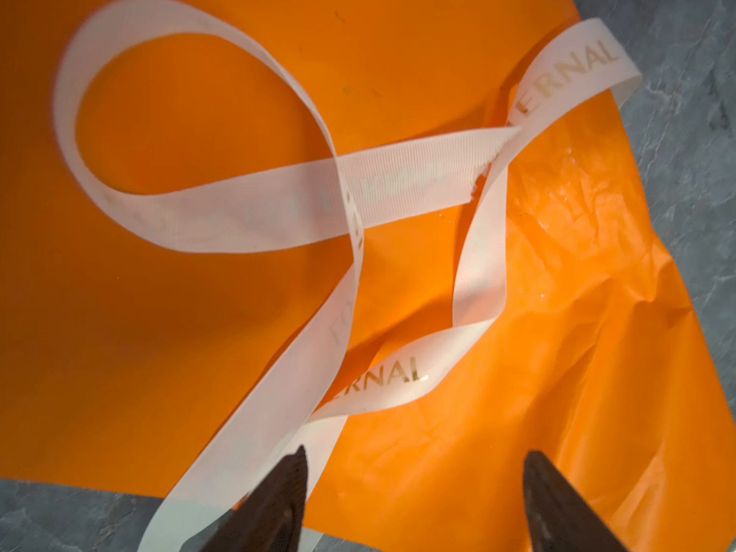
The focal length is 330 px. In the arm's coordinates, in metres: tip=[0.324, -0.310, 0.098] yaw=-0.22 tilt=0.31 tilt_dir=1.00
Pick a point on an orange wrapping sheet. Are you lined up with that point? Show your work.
Orange wrapping sheet: pixel (103, 343)
Going straight down, the gripper lands at: (394, 409)
Offset right in the image ≈ -0.103 m
Offset up in the image ≈ 0.027 m
Image right, in the arm's axes = (cos(yaw), sin(yaw)) = (cos(-0.22), sin(-0.22)) = (0.976, -0.218)
Image up, in the arm's axes = (-sin(yaw), cos(yaw)) = (0.218, 0.976)
Move = offset right × image right + offset up × image up = -0.103 × (0.976, -0.218) + 0.027 × (0.218, 0.976) = (-0.095, 0.049) m
New position = tip + move = (0.324, -0.310) + (-0.095, 0.049) = (0.229, -0.261) m
Distance to move = √((-0.095)² + 0.049²) = 0.107 m
Lined up (within 0.02 m)? 0.107 ≥ 0.02, so no
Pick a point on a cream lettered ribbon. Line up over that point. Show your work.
Cream lettered ribbon: pixel (284, 207)
Going straight down, the gripper lands at: (394, 409)
Offset right in the image ≈ -0.037 m
Offset up in the image ≈ 0.071 m
Image right, in the arm's axes = (cos(yaw), sin(yaw)) = (cos(-0.22), sin(-0.22)) = (0.976, -0.218)
Image up, in the arm's axes = (-sin(yaw), cos(yaw)) = (0.218, 0.976)
Move = offset right × image right + offset up × image up = -0.037 × (0.976, -0.218) + 0.071 × (0.218, 0.976) = (-0.021, 0.077) m
New position = tip + move = (0.324, -0.310) + (-0.021, 0.077) = (0.303, -0.233) m
Distance to move = √((-0.021)² + 0.077²) = 0.080 m
Already lined up (within 0.02 m)? 0.080 ≥ 0.02, so no
